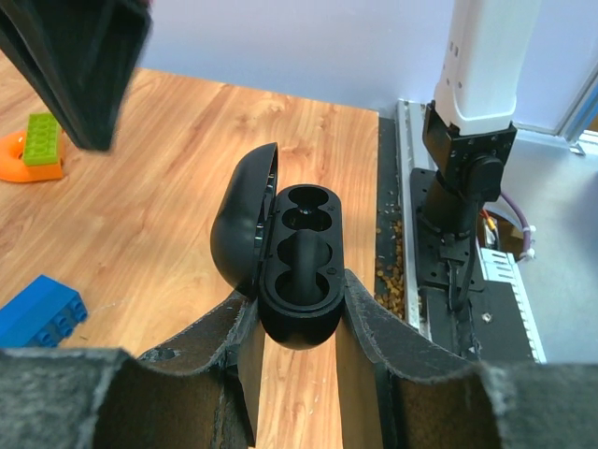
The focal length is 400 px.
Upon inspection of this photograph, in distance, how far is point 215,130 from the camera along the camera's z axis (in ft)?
1.888

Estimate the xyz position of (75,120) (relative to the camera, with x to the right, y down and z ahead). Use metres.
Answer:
(-0.117, -0.054, 0.212)

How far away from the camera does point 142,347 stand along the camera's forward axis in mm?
333

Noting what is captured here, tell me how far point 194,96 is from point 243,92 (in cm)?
8.0

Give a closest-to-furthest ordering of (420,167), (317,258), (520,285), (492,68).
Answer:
(317,258), (492,68), (520,285), (420,167)

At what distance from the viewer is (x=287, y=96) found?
673 millimetres

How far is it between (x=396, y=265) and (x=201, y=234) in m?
0.216

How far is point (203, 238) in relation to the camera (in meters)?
0.426

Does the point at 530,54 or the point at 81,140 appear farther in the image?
the point at 530,54

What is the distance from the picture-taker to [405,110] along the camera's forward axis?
687 mm

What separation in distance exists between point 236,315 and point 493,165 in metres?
0.340

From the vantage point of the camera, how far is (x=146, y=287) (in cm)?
37.5

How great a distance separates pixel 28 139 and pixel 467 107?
0.469 meters

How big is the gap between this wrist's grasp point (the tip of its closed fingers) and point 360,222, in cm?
33.3

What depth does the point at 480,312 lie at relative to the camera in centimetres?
39.2

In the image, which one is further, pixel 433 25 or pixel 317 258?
pixel 433 25

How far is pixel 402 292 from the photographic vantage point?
0.424m

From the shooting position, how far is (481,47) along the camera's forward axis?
1.020 feet

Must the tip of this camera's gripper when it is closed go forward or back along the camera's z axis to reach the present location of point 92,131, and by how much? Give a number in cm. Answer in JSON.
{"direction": "forward", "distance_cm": 6.9}

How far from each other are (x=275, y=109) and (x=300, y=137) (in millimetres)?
85

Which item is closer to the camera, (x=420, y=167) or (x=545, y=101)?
(x=420, y=167)

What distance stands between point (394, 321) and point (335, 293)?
0.020 meters

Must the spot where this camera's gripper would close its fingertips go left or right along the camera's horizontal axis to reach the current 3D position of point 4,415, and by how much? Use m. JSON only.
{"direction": "left", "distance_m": 0.025}

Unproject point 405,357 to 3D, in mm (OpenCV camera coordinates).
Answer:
(19, 24, 73)

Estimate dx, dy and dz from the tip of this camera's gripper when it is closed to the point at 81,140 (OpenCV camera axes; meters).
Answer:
(-0.119, -0.064, 0.071)

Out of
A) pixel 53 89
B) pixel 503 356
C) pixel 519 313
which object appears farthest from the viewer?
pixel 519 313

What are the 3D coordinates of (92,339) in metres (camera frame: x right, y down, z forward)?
(-0.170, 0.094, 0.333)
